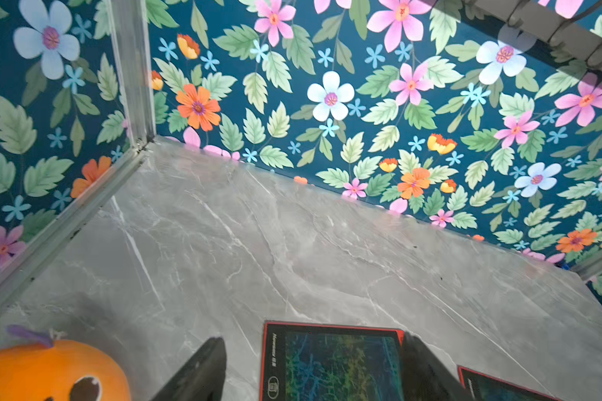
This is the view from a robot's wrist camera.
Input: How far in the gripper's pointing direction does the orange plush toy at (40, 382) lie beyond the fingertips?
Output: The gripper's remaining advance to be level with the orange plush toy at (40, 382) is 0.043 m.
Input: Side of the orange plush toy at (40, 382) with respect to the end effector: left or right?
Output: Compared with the jaws, the orange plush toy at (40, 382) is off to the left.
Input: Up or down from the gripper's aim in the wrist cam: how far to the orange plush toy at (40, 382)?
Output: The gripper-frame vertical offset from the gripper line to the orange plush toy at (40, 382) comes out to 0.097 m down.
